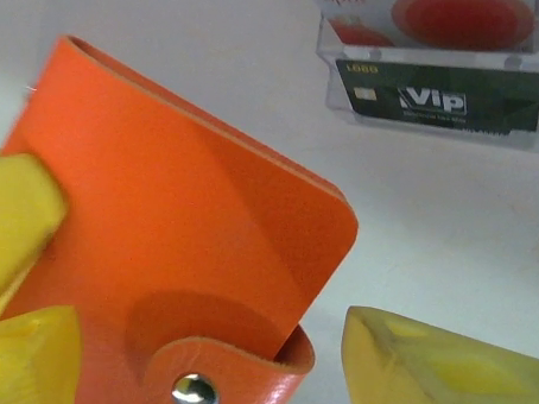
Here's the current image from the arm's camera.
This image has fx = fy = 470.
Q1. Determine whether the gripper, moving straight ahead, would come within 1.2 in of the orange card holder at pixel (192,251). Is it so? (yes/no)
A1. Yes.

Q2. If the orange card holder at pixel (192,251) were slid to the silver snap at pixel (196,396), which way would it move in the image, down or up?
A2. Down.

